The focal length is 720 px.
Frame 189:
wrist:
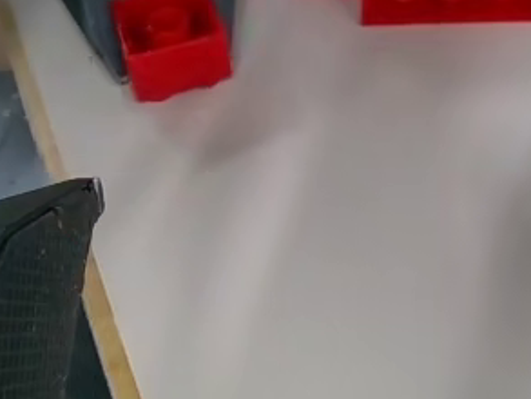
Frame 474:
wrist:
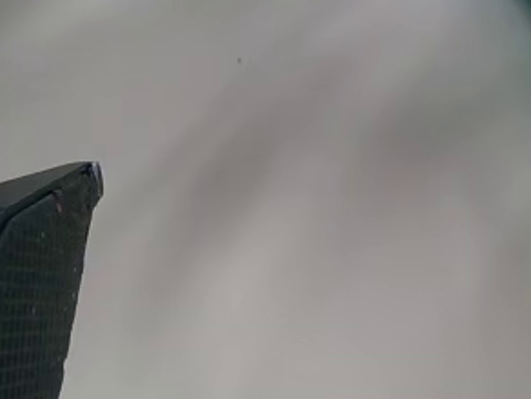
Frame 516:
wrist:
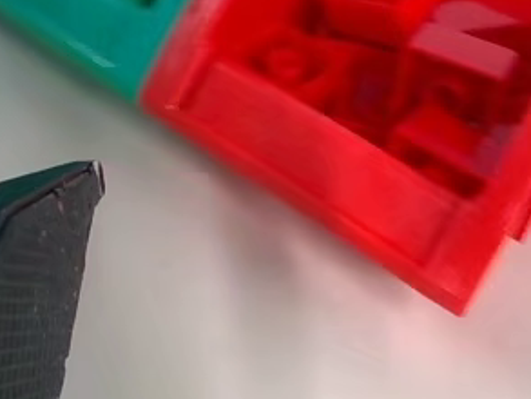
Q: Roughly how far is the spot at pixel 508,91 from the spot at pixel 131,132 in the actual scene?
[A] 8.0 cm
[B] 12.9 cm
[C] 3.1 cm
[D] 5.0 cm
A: B
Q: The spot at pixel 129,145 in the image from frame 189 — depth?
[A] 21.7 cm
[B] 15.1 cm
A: A
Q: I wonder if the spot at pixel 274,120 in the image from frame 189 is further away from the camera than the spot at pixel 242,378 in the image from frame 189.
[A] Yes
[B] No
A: A
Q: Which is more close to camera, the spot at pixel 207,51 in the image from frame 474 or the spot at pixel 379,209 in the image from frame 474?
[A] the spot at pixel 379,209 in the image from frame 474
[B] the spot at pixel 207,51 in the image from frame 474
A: A
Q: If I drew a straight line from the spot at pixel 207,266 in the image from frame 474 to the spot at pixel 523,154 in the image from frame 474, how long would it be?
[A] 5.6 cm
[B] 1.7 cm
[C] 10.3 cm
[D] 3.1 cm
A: C
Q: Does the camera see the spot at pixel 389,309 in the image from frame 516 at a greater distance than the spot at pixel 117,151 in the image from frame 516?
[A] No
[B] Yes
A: A
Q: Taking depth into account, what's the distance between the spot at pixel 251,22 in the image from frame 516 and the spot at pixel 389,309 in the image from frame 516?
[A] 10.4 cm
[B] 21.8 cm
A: A
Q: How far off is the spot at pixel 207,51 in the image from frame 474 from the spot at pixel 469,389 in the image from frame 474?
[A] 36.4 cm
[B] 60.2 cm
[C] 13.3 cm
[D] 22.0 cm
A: C
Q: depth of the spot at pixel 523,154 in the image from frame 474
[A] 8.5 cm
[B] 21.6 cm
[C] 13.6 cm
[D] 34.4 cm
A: B
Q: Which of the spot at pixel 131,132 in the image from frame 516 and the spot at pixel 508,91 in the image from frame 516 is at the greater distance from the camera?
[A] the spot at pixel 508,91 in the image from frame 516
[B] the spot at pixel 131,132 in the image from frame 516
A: B
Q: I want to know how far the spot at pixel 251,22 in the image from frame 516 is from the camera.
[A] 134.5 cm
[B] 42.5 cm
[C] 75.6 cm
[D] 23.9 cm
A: D
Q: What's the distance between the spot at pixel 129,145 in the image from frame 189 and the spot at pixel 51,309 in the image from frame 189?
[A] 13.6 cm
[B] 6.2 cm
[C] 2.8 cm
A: A
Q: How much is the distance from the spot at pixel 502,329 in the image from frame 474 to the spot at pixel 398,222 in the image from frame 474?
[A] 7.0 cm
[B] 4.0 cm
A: B
